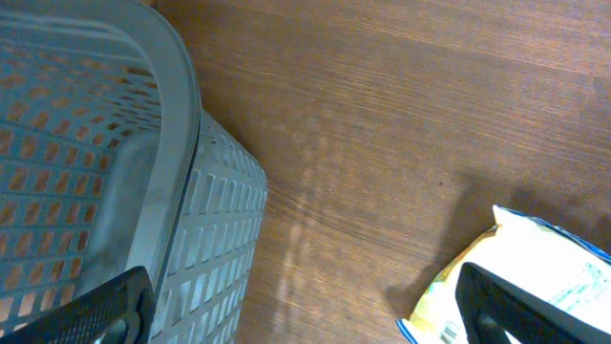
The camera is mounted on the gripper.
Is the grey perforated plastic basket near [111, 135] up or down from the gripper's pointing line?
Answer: down
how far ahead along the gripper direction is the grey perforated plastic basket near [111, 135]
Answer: 12.8 inches
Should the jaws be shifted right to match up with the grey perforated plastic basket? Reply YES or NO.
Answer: NO
